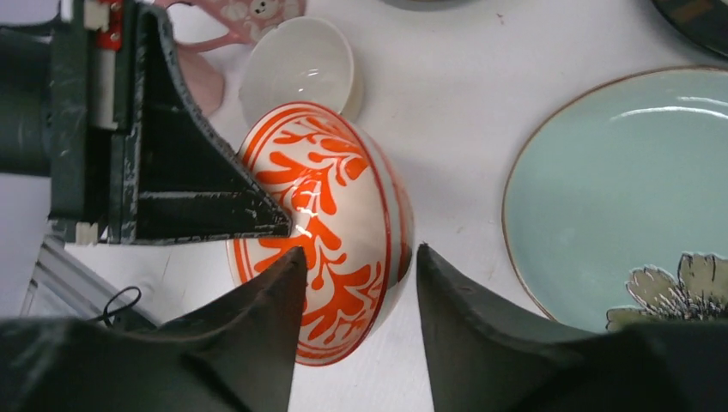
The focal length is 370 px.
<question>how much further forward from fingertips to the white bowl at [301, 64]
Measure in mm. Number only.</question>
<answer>251</answer>
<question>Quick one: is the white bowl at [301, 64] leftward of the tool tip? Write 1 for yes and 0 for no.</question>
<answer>1</answer>
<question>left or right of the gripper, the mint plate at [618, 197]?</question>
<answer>right</answer>
